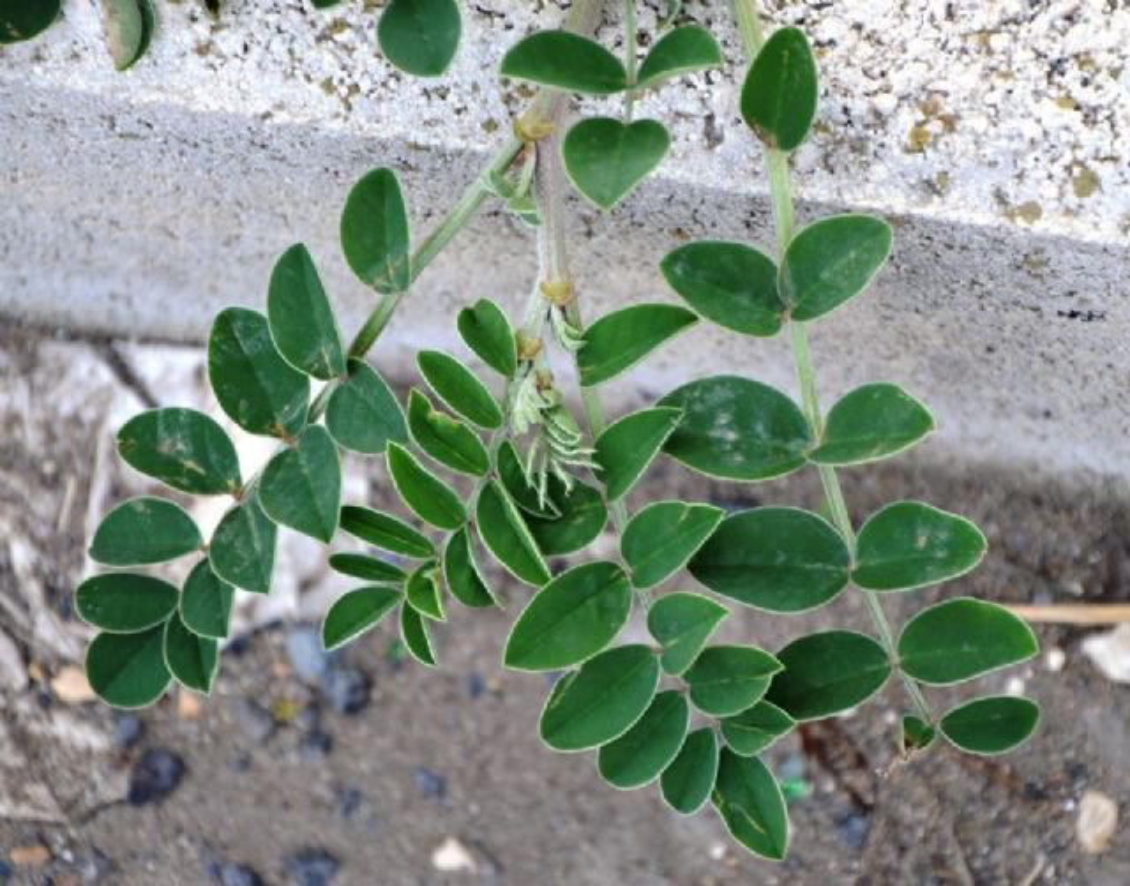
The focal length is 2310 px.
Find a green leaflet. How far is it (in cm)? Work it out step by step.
Pixel: (774, 560)
Endpoints: (691, 558), (850, 562)
Size in pixels = sqrt((850 - 691)**2 + (562 - 558)**2) = 159 px
True size ~ 2.4 cm
Depth = focal length * true size / size in pixels = 2310 * 2.4 / 159 = 34.9 cm
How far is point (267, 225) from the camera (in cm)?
45.6
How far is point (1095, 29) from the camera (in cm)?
35.0
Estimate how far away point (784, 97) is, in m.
0.33
